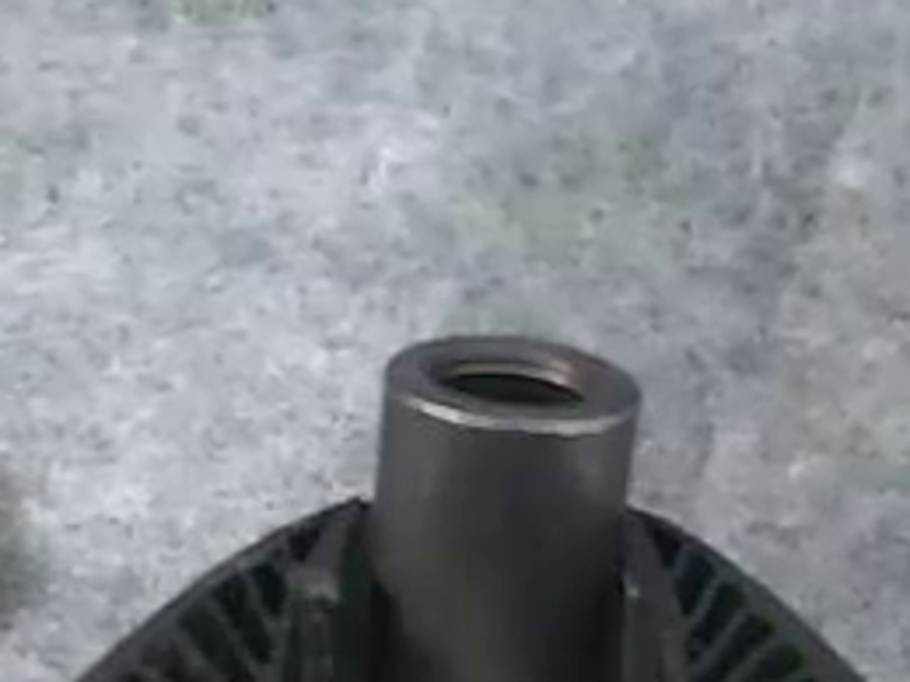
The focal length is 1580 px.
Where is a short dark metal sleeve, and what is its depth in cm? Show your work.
Pixel: (505, 449)
Opposite edges: (380, 587), (602, 611)
Size in the image = sqrt((602 - 380)**2 + (611 - 587)**2) = 223 px
Real size ~ 1.7 cm
Depth = focal length * real size / size in the image = 1580 * 1.7 / 223 = 12.0 cm
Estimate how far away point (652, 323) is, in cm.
14.9
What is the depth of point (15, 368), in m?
0.150
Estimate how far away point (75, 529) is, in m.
0.152
